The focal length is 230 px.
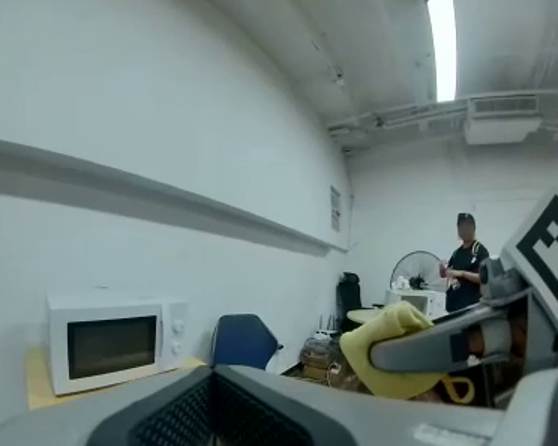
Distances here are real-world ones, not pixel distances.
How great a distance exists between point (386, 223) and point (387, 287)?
3.050ft

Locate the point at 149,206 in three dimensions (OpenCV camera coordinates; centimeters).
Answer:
(-63.9, -10.1, 101.4)

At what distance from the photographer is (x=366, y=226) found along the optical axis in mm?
3616

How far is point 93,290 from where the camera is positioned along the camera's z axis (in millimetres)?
689

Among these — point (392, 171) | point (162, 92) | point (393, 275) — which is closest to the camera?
point (162, 92)

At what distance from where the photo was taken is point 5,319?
375mm

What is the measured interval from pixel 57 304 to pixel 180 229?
2.709 ft

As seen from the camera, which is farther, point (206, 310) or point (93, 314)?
point (206, 310)

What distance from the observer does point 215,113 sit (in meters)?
1.303

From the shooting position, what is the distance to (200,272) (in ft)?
4.132

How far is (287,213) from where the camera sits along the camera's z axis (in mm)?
1921

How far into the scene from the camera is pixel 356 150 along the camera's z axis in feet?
12.825

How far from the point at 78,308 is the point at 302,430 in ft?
1.985

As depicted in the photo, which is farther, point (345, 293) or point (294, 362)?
point (345, 293)

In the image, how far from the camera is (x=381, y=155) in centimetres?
372.0

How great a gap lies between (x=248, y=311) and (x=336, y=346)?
1370 millimetres

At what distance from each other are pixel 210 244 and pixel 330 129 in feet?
8.669

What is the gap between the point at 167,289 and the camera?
3.432ft

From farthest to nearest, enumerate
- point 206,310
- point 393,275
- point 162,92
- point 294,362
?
point 393,275 > point 294,362 > point 206,310 > point 162,92

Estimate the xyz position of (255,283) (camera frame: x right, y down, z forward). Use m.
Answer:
(-0.169, 0.466, 1.731)

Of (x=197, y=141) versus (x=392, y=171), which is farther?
(x=392, y=171)

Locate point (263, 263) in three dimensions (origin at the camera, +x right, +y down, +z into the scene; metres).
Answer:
(-0.121, 0.328, 1.841)

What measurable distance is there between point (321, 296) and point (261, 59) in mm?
2665
